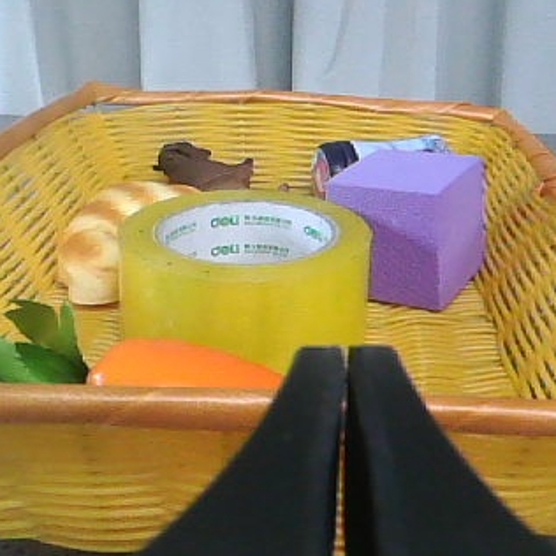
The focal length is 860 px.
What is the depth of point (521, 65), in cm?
71.0
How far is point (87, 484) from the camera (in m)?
0.23
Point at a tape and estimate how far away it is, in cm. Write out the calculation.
Pixel: (257, 275)
Edges: (121, 271), (367, 288)
Size in pixels = √((367 − 121)² + (288 − 271)²) = 247 px
Real size ≈ 9.9 cm
Distance = focal length × real size / size in pixels = 860 × 9.9 / 247 = 34.5 cm
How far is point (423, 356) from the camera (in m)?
0.37
